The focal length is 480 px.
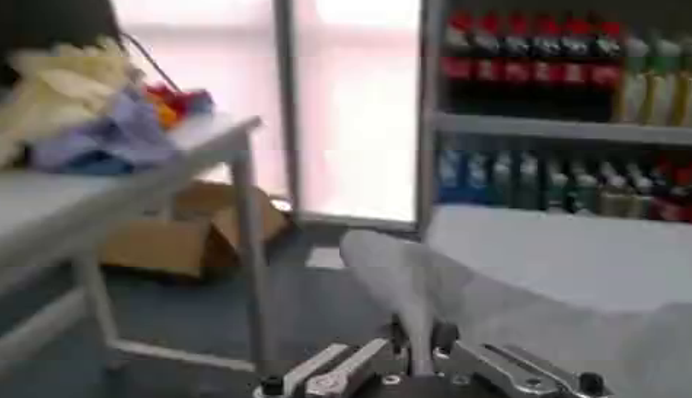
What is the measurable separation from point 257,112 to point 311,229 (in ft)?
1.89

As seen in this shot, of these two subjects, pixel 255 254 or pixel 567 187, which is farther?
pixel 567 187

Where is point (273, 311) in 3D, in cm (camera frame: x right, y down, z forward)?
(-25.3, 39.5, 170.8)

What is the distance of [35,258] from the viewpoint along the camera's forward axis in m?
0.55

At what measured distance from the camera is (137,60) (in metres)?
2.22

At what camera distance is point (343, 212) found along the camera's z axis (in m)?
2.25

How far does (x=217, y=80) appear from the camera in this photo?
2.17 metres

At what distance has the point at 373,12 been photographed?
1.89 m

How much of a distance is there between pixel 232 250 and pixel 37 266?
52.48 inches

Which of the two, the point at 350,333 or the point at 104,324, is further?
the point at 350,333

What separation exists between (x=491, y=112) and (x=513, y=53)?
15.6 cm

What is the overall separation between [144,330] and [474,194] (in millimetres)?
1170

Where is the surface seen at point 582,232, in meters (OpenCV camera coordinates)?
(0.240, 0.034, 0.469)

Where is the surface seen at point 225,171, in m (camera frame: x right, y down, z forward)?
(-0.568, -0.130, 2.347)

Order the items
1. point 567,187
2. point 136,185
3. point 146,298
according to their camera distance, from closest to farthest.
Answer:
1. point 136,185
2. point 567,187
3. point 146,298

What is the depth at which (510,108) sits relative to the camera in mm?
1238

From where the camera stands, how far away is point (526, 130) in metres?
1.22

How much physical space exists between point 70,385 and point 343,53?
4.811 feet

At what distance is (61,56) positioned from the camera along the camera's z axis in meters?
0.80

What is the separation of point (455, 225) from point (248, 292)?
0.80m

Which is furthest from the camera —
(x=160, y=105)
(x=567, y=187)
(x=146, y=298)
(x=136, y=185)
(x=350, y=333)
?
(x=146, y=298)

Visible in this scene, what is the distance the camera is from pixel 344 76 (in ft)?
6.58

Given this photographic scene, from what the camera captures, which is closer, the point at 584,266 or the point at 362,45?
the point at 584,266
